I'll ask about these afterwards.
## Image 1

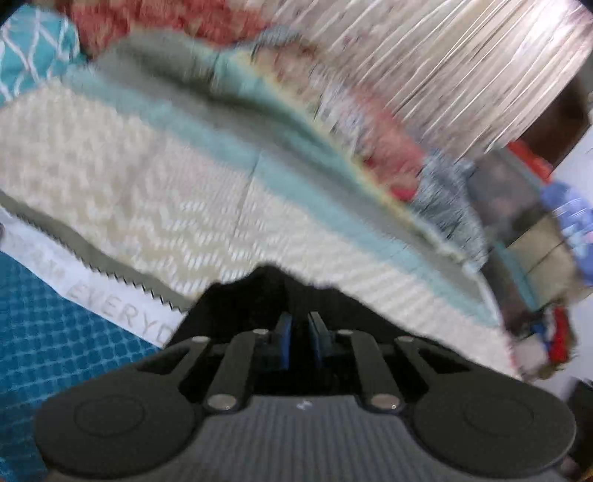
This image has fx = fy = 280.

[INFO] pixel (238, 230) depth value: 13 inches.
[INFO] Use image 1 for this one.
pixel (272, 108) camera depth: 22 inches.
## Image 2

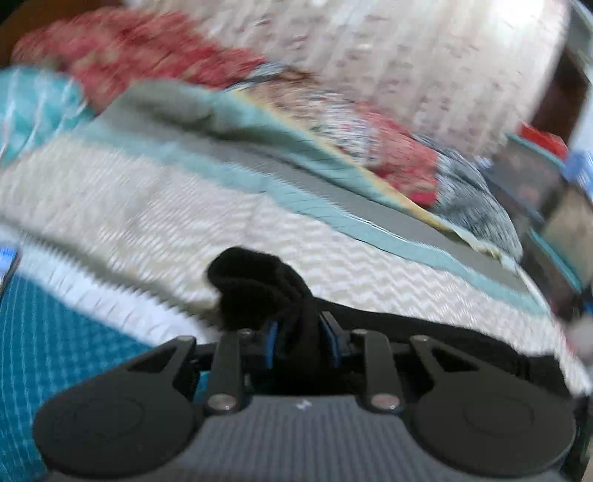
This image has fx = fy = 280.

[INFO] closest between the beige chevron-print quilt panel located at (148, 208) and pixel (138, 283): Pixel (138, 283).
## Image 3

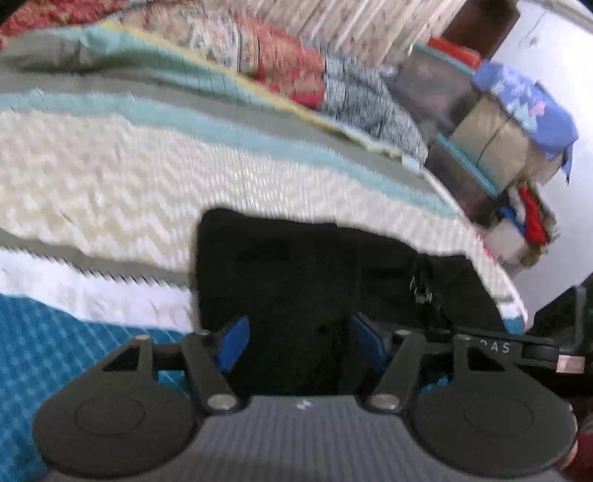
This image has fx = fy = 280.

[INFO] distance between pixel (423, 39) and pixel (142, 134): 64 inches.
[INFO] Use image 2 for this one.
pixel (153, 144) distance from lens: 18 inches.
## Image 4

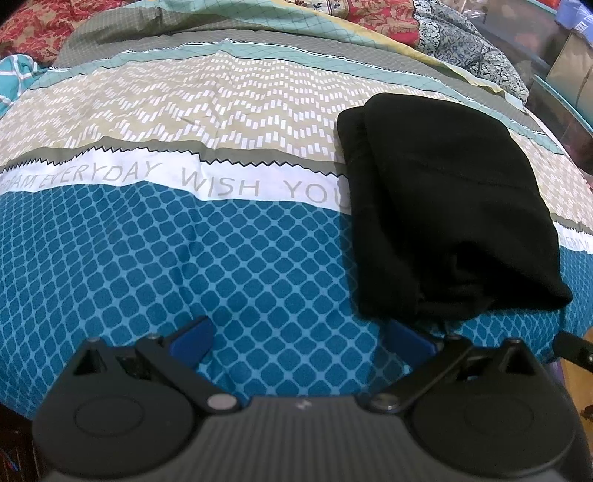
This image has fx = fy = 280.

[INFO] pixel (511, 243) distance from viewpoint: 5 inches.
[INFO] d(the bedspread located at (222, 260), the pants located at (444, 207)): 5 inches.
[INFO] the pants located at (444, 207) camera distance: 5 inches.
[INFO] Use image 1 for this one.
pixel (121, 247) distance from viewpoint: 8 inches.
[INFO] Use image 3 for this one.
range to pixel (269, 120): 21 inches.
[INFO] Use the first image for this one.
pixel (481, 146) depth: 52 inches.
